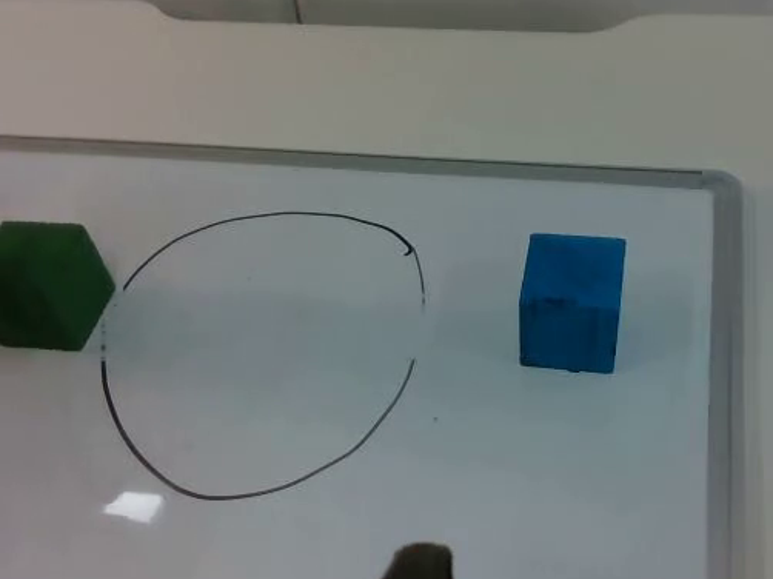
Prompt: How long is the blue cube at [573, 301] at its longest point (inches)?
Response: It's about 2.7 in long.

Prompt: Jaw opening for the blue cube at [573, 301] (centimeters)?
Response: 4.7 cm, roughly.

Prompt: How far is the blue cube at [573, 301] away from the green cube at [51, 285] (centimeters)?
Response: My estimate is 26.9 cm.

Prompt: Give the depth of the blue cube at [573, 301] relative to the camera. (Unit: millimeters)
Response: It's roughly 442 mm from the lens.

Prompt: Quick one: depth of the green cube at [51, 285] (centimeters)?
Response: It's roughly 48.7 cm from the lens.

